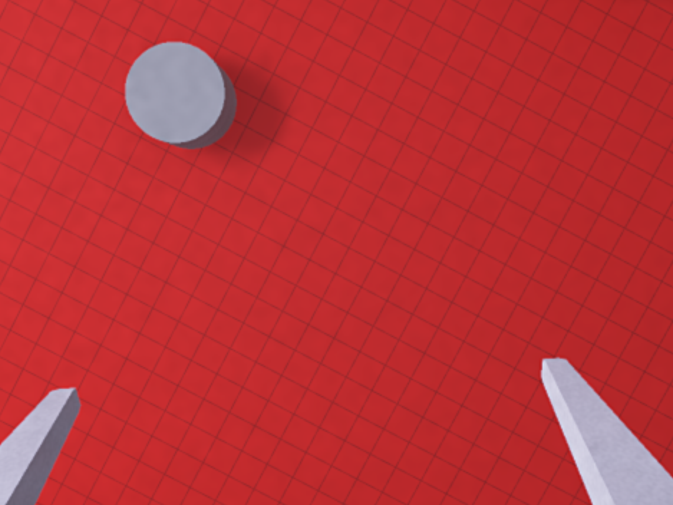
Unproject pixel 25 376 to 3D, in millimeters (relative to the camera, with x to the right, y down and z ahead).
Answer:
(-184, 74, 425)

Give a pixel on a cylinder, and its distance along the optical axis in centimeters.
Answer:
(180, 95), 38.2 centimeters

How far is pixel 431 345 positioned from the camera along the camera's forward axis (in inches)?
16.01

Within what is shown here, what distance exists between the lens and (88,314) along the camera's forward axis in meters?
0.42

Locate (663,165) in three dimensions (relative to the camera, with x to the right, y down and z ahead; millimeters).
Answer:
(191, -51, 393)

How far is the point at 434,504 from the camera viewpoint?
410 mm

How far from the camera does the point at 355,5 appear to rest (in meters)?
0.40

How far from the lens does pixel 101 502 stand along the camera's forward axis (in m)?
0.42

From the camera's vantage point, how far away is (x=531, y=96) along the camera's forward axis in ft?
1.30

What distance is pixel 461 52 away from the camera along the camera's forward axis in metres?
0.40

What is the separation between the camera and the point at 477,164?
1.316ft
